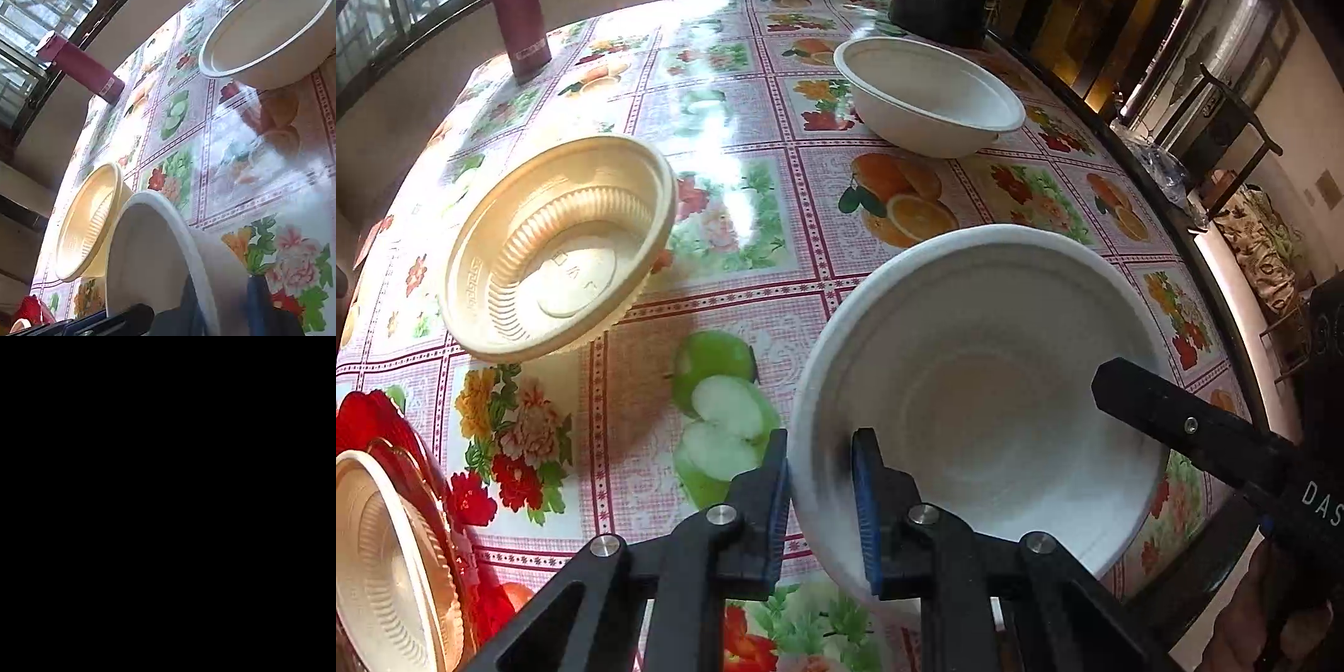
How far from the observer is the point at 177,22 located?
2.238 feet

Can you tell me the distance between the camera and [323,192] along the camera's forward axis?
183mm

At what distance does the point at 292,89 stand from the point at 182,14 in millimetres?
525

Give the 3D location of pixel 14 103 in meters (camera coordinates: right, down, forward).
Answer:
(-1.052, -0.455, 2.000)

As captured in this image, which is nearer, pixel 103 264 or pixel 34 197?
pixel 103 264

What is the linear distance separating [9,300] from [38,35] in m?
1.655

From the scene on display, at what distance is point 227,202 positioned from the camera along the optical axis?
0.818ft

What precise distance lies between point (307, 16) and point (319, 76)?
0.085 m

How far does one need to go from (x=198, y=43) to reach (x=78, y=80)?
1.047ft

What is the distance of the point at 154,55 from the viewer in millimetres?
670

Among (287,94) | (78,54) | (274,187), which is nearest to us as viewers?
(274,187)

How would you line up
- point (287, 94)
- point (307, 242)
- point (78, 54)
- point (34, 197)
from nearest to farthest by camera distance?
point (307, 242) → point (287, 94) → point (78, 54) → point (34, 197)

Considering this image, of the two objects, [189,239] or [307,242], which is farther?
[307,242]

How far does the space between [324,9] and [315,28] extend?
0.64 inches

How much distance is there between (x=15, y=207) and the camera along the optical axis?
1.943 m

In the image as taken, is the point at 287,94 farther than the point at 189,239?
Yes

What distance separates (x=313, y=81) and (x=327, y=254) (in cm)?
15.4

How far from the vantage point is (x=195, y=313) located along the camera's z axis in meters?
0.092

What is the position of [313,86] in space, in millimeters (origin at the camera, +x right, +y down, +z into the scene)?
(117, -69, 240)

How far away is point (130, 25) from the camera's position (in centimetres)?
138.1

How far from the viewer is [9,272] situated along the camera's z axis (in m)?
1.947

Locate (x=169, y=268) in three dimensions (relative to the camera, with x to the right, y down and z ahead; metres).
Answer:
(0.000, 0.059, 0.185)

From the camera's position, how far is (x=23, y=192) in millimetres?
2006
